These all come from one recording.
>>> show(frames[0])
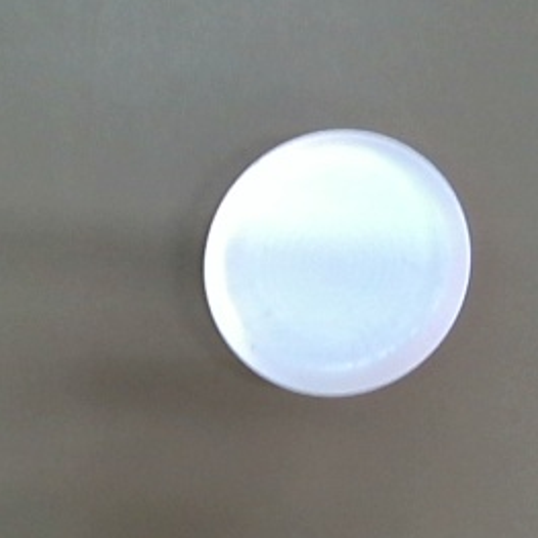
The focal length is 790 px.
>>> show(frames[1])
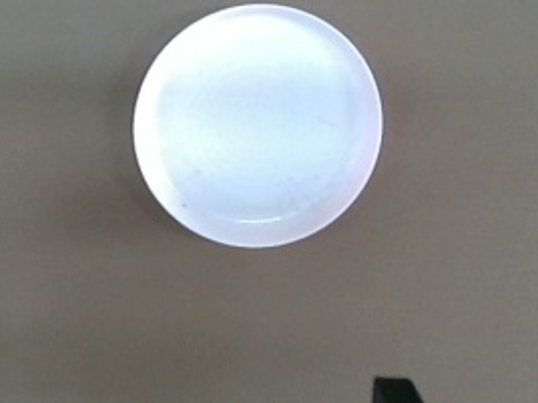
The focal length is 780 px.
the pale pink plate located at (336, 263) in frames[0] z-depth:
56.2 centimeters
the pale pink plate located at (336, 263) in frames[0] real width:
18.8 centimeters
